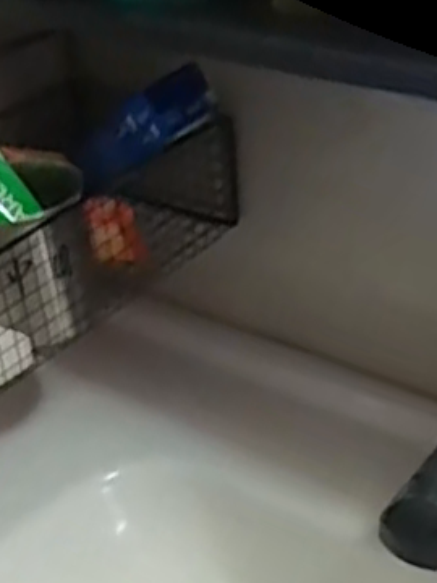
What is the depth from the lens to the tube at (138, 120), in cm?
63.9
